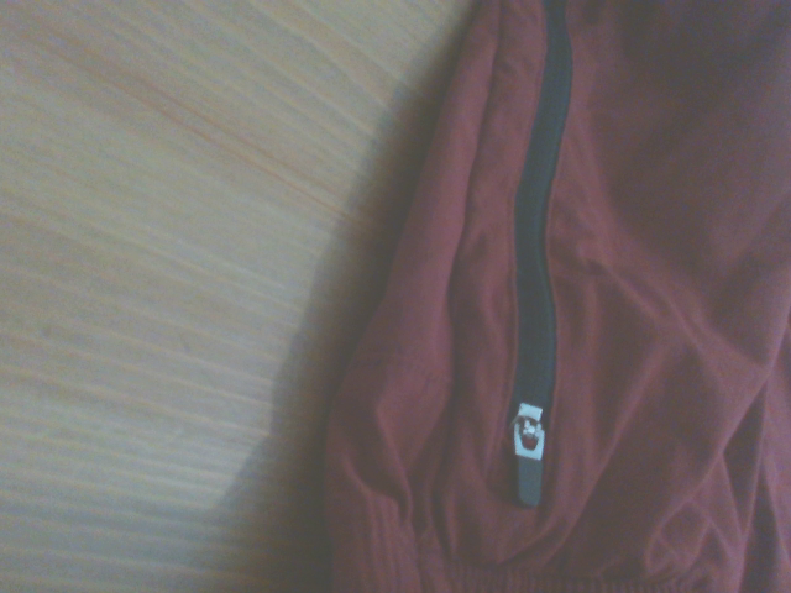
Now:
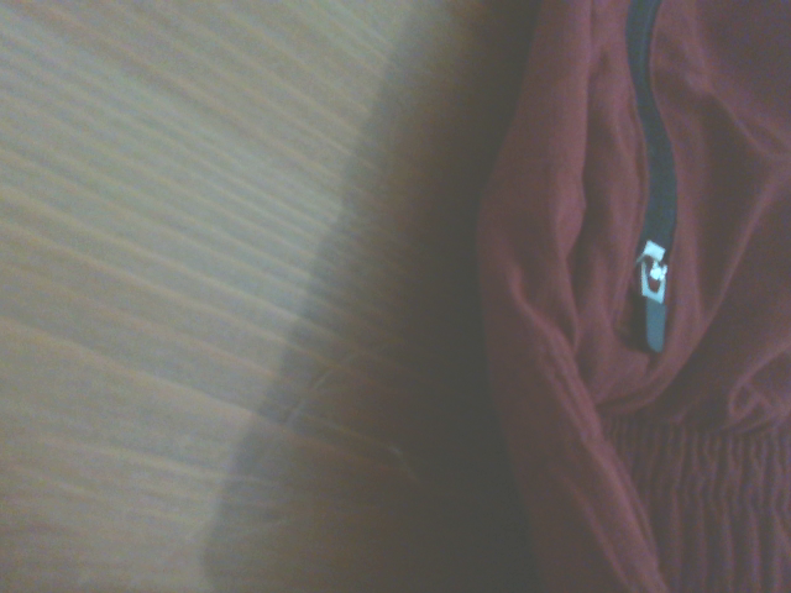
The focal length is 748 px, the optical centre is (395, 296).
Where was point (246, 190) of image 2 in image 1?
[157, 467]
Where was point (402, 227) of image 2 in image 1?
[308, 455]
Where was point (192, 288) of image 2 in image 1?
[108, 573]
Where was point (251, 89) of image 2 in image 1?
[159, 372]
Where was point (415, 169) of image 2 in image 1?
[320, 397]
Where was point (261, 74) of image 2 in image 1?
[168, 356]
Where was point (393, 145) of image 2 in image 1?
[297, 381]
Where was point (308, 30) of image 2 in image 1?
[212, 301]
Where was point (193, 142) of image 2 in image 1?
[105, 438]
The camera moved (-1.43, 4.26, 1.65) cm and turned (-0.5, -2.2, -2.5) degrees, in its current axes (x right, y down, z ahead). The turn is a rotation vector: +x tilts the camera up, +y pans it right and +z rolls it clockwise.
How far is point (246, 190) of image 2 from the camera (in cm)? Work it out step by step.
In image 1: (157, 467)
Lens distortion: small
With the camera's turn undone = (157, 467) rotated by (0.5, 2.2, 2.5) degrees = (182, 448)
Shift in y = 448 − 190 = 258 px
Pixels from centre = 448 − 296 = 152 px
Depth = (focal length × move down − pixels from centre × move ahead) / shift = (748 × 4.26 − 152 × 1.65) / 258 = (3186.48 − 250.8) / 258 = 2935.68 / 258 = 11.4 cm
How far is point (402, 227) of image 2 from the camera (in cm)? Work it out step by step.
In image 1: (308, 455)
Lens distortion: small
With the camera's turn undone = (308, 455) rotated by (0.5, 2.2, 2.5) degrees = (330, 444)
Shift in y = 444 − 227 = 217 px
Pixels from centre = 444 − 296 = 148 px
Depth = (focal length × move down − pixels from centre × move ahead) / shift = (748 × 4.26 − 148 × 1.65) / 217 = (3186.48 − 244.2) / 217 = 2942.28 / 217 = 13.6 cm
